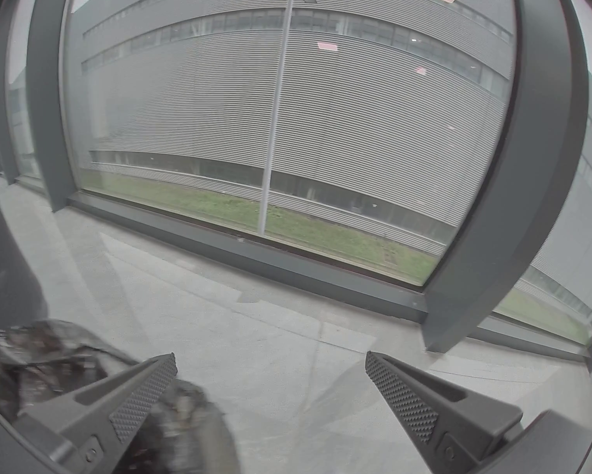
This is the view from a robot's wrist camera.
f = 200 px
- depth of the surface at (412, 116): 34.3 cm.
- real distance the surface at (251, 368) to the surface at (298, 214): 35.0 cm.
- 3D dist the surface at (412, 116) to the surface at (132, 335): 68.1 cm.
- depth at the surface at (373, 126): 37.1 cm.
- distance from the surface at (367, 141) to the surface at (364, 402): 49.0 cm.
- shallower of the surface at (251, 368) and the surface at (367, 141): The surface at (251, 368).
